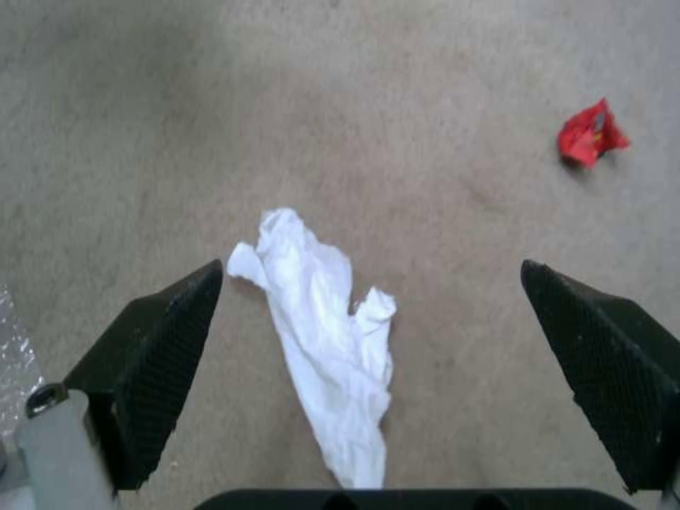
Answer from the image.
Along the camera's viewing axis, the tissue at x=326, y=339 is 0.226 meters out.
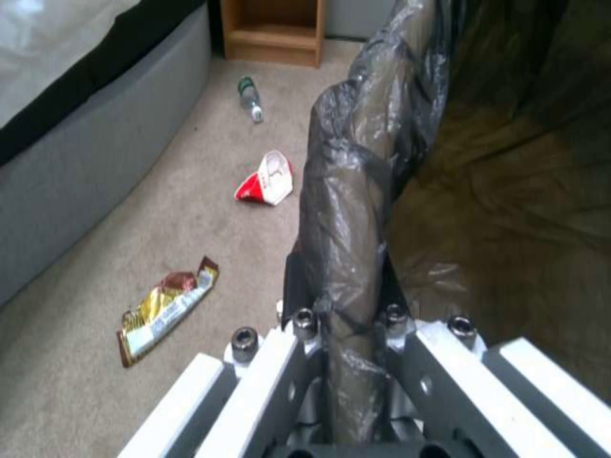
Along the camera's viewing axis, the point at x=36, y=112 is 0.495 meters out.
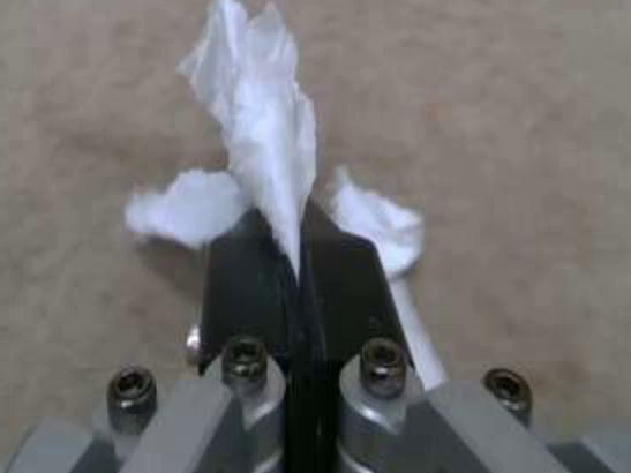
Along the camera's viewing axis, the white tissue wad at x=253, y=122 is 0.129 meters out.
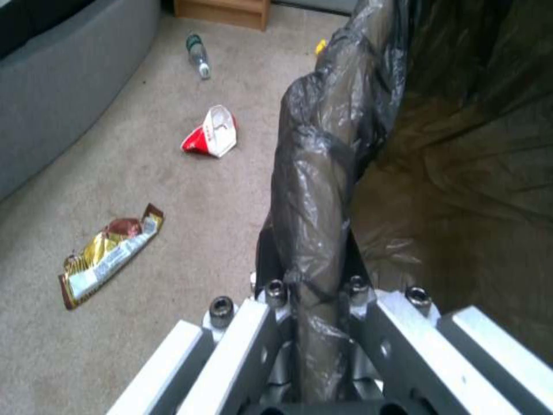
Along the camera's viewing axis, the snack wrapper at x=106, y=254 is 0.485 meters out.
